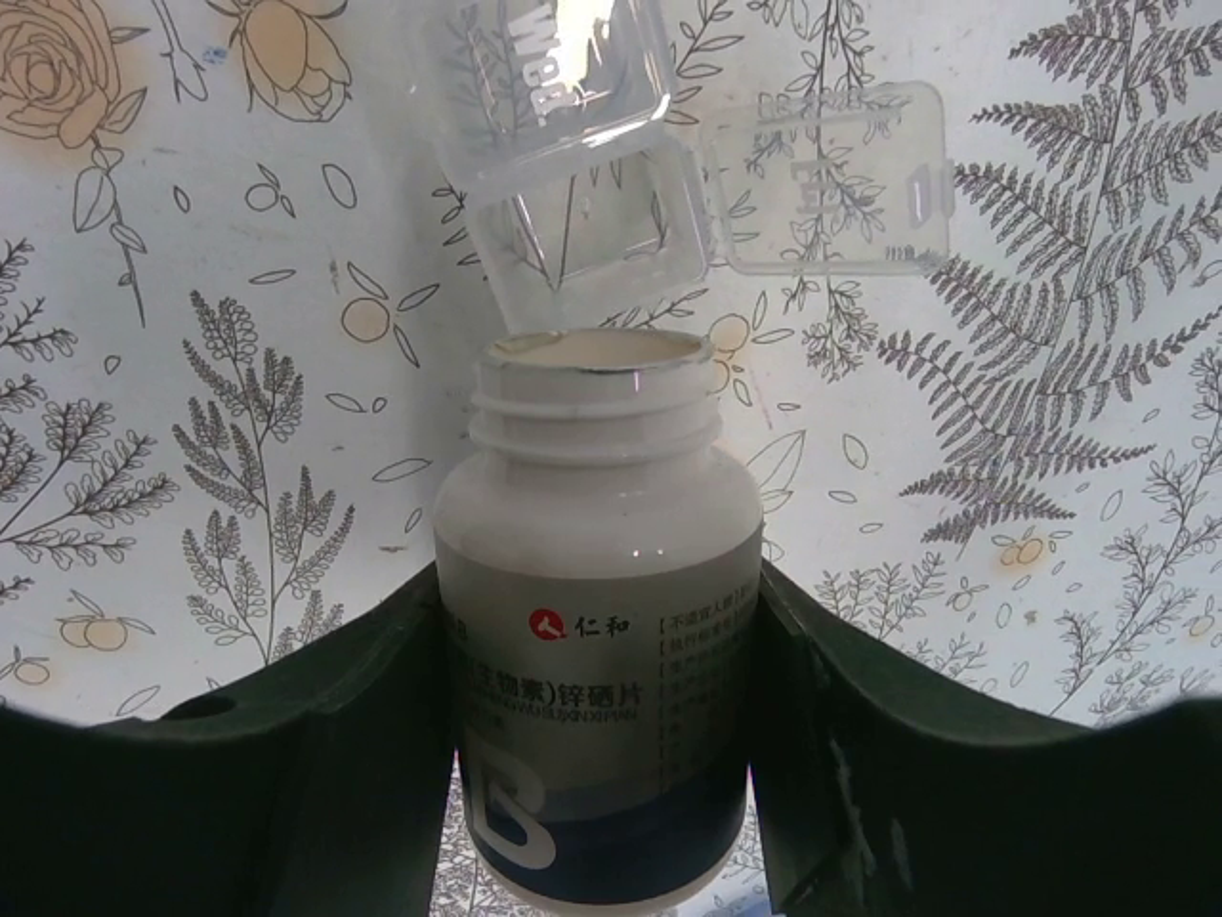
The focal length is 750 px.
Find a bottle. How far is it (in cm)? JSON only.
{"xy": [600, 530], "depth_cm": 9.5}
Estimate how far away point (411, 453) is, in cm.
16.5
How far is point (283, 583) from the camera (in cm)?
17.5
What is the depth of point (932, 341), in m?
0.178
